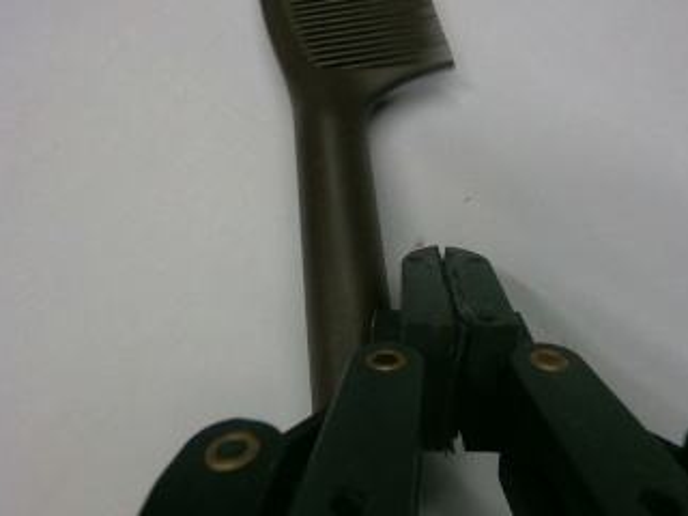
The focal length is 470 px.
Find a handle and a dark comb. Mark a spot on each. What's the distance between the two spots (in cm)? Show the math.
Handle: pixel (347, 293), depth ≈ 9.4 cm
Dark comb: pixel (355, 46), depth ≈ 13.0 cm
Gap across the image ≈ 6.6 cm
Depth gap = 13.0 - 9.4 = 3.6 cm
Straight-line distance = √(gap across the image² + depth gap²) = √(6.6² + 3.6²) = 7.5 cm
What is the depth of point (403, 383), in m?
0.062
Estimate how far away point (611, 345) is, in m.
0.106
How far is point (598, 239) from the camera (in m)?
0.114
